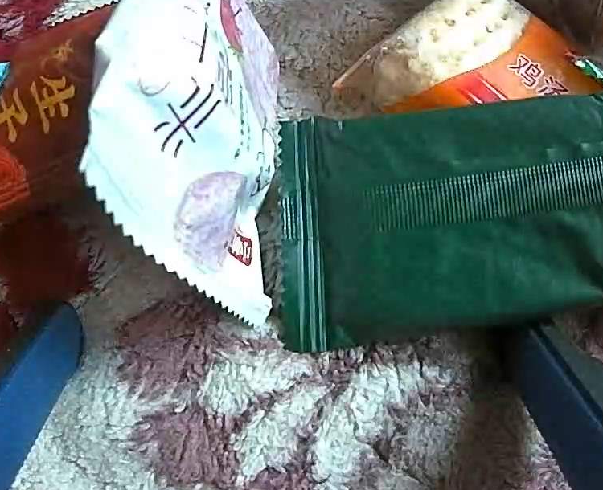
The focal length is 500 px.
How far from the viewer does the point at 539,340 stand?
0.309 feet

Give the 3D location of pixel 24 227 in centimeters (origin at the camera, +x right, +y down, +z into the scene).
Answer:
(-7.4, -0.2, 11.8)

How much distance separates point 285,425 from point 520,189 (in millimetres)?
69

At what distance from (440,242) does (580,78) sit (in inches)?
2.73

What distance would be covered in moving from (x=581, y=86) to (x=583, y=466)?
98 millimetres

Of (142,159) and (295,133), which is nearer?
(142,159)

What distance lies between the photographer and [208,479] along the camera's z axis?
0.095m

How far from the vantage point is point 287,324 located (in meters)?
0.107

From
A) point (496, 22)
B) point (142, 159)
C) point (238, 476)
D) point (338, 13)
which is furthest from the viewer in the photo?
point (338, 13)

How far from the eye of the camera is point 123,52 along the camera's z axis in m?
0.067

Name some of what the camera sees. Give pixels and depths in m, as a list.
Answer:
- dark green pack [478, 214]: 0.097 m
- orange cracker pack [462, 53]: 0.115 m
- brown-red pack [35, 132]: 0.098 m
- white pack [189, 132]: 0.076 m
- fluffy floral blanket [261, 462]: 0.097 m

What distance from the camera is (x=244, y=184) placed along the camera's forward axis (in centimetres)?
9.5

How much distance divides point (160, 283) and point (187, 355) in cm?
1.9

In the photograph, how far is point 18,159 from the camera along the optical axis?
3.90 inches

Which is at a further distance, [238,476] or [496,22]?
[496,22]

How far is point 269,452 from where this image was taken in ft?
0.321

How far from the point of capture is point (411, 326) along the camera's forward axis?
10.1cm

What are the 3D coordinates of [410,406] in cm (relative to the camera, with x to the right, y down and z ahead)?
(2.3, 3.6, 10.2)
